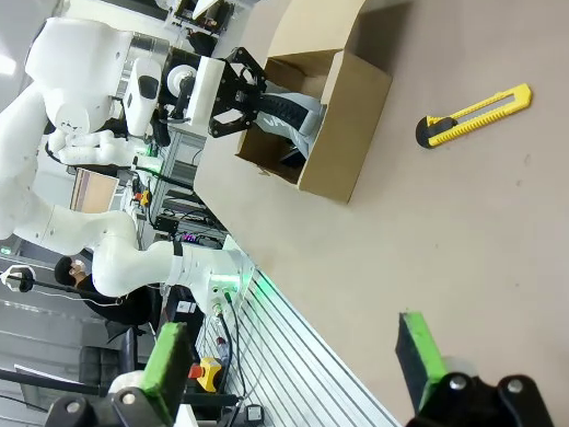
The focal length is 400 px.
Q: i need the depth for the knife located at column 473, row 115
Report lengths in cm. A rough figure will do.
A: It's 37 centimetres away.
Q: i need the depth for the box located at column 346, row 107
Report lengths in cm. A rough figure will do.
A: It's 47 centimetres away.
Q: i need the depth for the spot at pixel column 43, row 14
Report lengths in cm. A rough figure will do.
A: It's 424 centimetres away.
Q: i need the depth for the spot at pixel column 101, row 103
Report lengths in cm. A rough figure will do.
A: It's 46 centimetres away.
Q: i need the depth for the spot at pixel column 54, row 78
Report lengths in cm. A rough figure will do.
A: It's 41 centimetres away.
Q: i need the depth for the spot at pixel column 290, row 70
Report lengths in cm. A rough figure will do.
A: It's 67 centimetres away.
